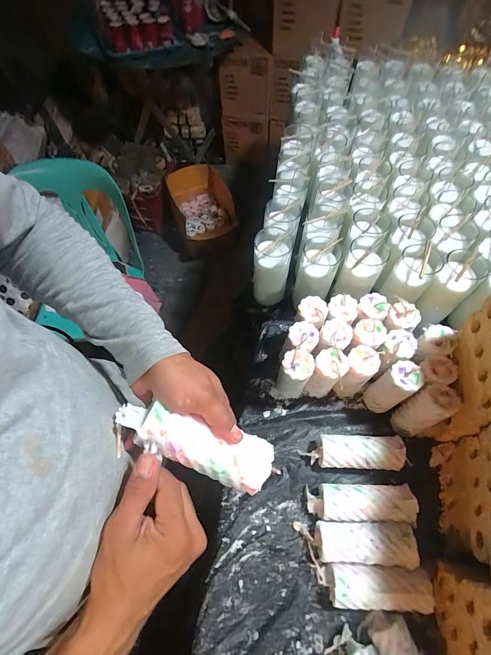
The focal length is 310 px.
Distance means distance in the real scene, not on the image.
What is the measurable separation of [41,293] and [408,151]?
81.5 centimetres

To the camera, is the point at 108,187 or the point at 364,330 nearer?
the point at 364,330

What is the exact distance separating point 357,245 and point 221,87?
4.836 ft

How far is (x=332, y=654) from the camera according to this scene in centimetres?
43.7

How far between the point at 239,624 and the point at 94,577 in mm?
333

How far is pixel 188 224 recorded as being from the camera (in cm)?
152.2

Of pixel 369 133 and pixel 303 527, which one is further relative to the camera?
pixel 369 133

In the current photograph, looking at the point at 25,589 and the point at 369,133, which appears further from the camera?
the point at 369,133

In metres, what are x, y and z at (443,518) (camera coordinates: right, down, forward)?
(0.326, 0.315, 0.513)

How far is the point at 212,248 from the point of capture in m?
1.508

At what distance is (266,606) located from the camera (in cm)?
46.4

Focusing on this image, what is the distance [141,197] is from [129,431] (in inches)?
57.15

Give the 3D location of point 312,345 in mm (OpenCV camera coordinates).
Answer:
(113, 30, 526)

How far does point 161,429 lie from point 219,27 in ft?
5.964

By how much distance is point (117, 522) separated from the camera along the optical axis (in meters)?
0.256

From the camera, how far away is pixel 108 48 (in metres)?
1.268

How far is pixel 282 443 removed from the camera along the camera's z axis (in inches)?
22.38

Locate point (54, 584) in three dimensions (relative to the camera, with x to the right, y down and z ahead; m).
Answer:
(-0.138, 0.186, 0.225)

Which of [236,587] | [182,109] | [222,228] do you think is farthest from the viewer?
[182,109]

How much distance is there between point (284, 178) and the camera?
2.217 feet

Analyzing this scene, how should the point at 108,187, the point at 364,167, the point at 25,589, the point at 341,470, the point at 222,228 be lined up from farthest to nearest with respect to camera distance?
the point at 222,228 → the point at 108,187 → the point at 364,167 → the point at 341,470 → the point at 25,589

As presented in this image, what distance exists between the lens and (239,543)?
491 millimetres

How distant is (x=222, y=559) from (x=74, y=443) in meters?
0.374
